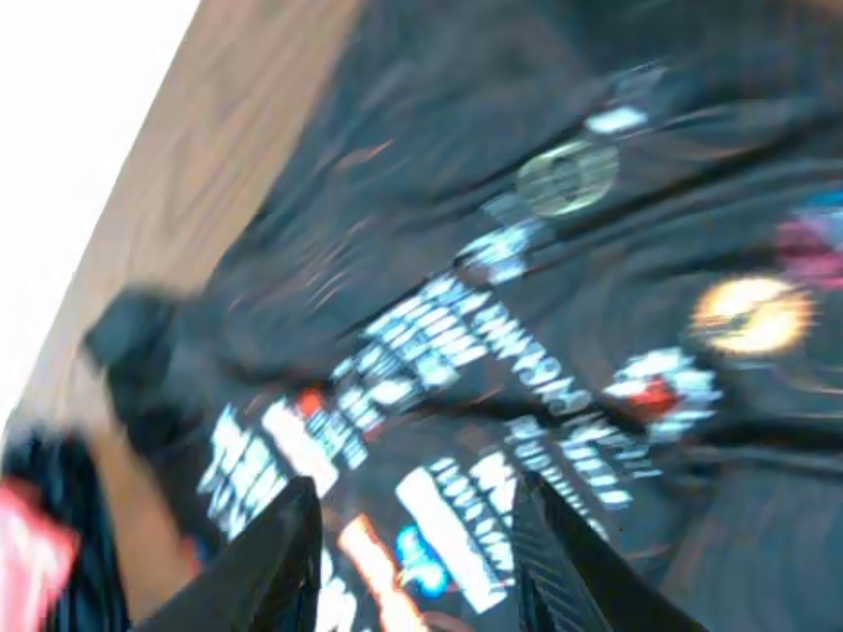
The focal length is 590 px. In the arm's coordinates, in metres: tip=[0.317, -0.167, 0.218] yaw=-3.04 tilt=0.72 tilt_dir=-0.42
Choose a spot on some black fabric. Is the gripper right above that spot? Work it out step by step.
Black fabric: pixel (499, 254)
Going straight down, the gripper lands at: (705, 344)
Error right in the image ~ -0.112 m
Error up in the image ~ 0.041 m
Image right, in the arm's axes = (cos(yaw), sin(yaw)) = (cos(-3.04), sin(-3.04)) = (-0.995, -0.101)
Image up, in the arm's axes = (-sin(yaw), cos(yaw)) = (0.101, -0.995)
Move = error right * image right + error up * image up = -0.112 * (-0.995, -0.101) + 0.041 * (0.101, -0.995) = (0.116, -0.029) m
Goal = tip + move = (0.317, -0.167) + (0.116, -0.029) = (0.433, -0.196) m
Distance to move = sqrt(0.116**2 + (-0.029)**2) = 0.120 m
Lined up (within 0.02 m)? 0.120 >= 0.02, so no
